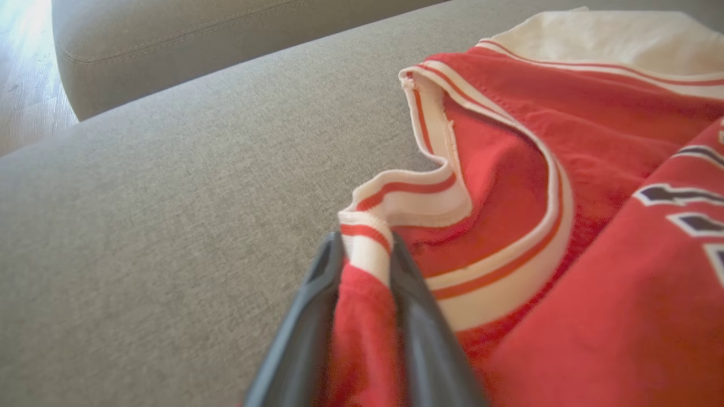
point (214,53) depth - 34.1 cm
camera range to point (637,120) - 15.7 cm
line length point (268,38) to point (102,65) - 19.3 cm
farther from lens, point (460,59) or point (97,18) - Point (97,18)
